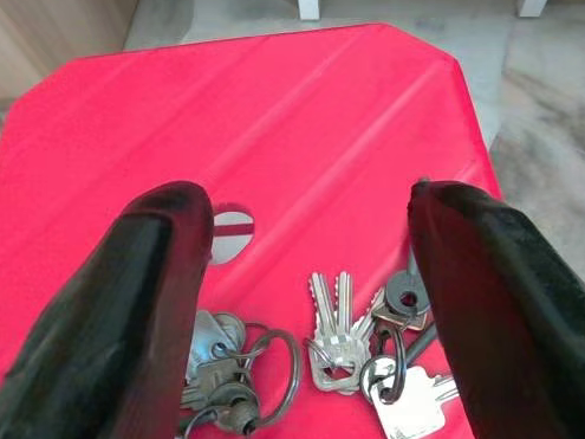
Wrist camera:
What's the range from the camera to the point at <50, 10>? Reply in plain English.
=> The camera sees the point at <50, 10> at a depth of 699 mm.
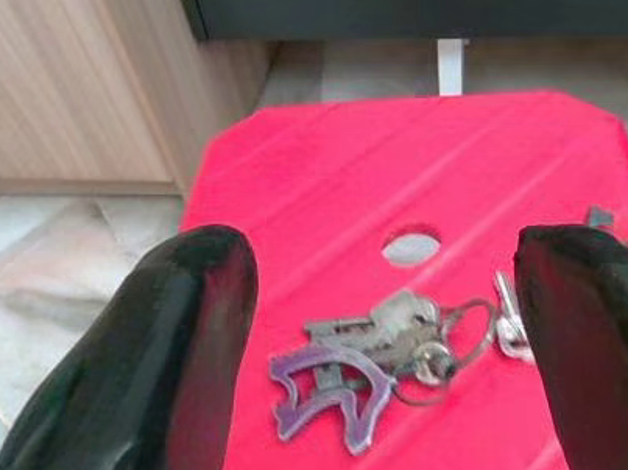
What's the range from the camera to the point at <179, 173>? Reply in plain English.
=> The camera sees the point at <179, 173> at a depth of 921 mm.
